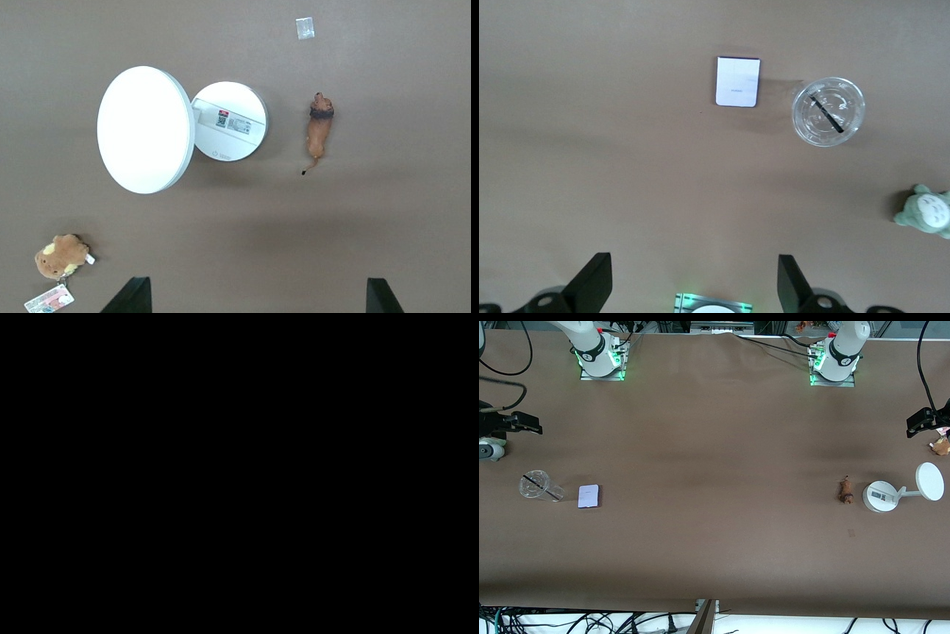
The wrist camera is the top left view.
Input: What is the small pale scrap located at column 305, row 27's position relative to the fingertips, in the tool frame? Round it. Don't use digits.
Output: four centimetres to the right, twenty-one centimetres up, forty centimetres forward
